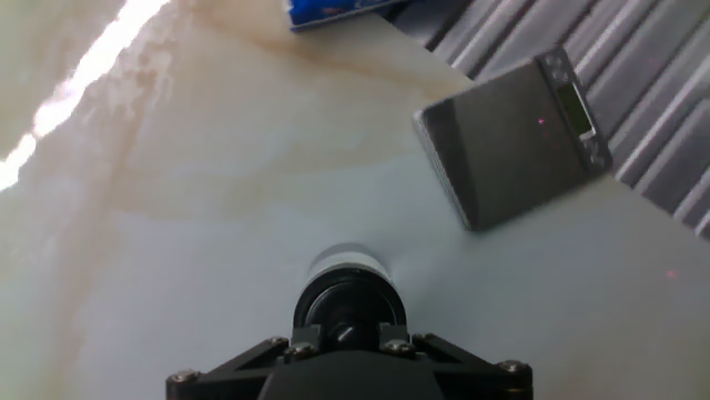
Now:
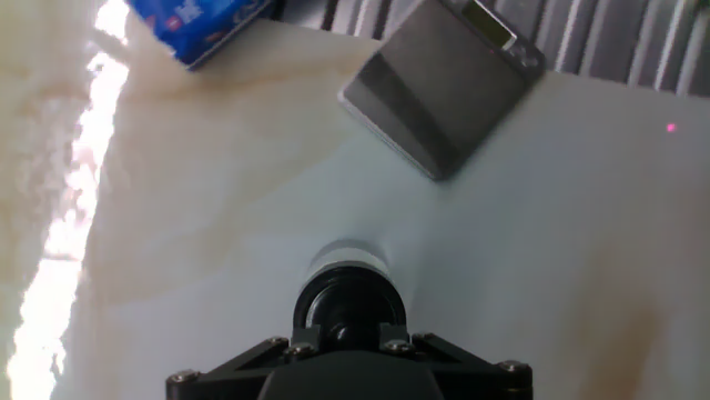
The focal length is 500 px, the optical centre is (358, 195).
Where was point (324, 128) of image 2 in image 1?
[388, 136]
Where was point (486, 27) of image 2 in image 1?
[573, 112]
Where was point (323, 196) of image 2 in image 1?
[359, 196]
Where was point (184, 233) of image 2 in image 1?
[219, 174]
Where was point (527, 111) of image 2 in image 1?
[574, 203]
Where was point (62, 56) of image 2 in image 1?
out of view
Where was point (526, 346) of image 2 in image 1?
out of view
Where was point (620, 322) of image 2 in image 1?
out of view
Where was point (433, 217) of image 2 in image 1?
[449, 259]
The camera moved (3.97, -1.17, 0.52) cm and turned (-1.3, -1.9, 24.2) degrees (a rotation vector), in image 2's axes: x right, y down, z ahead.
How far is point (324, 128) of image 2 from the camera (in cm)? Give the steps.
In image 1: (388, 136)
Lens distortion: small
With the camera's turn undone = (388, 136) rotated by (1.3, 1.9, -24.2) degrees = (375, 114)
Disparity in x = 375 - 324 = 51 px
Pixels from centre = 375 - 358 = 17 px
Depth = (focal length * move right - pixels from centre * move ahead) / disparity = (500 * 3.97 - 17 * 0.52) / 51 = (1985 - 8.84) / 51 = 1976.16 / 51 = 38.7 cm
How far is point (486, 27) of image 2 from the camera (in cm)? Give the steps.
In image 1: (573, 112)
Lens distortion: small
With the camera's turn undone = (573, 112) rotated by (1.3, 1.9, -24.2) degrees = (537, 13)
Disparity in x = 537 - 486 = 51 px
Pixels from centre = 537 - 358 = 179 px
Depth = (focal length * move right - pixels from centre * move ahead) / disparity = (500 * 3.97 - 179 * 0.52) / 51 = (1985 - 93.08) / 51 = 1891.92 / 51 = 37.1 cm
